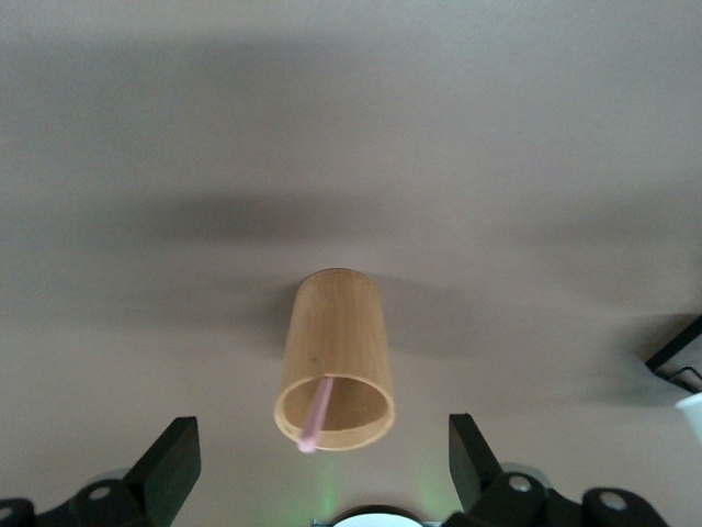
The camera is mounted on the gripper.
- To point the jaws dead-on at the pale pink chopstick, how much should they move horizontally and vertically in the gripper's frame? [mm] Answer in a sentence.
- Jog 10 mm left and 27 mm down.
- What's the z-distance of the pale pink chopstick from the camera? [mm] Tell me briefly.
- Maybe 201 mm.
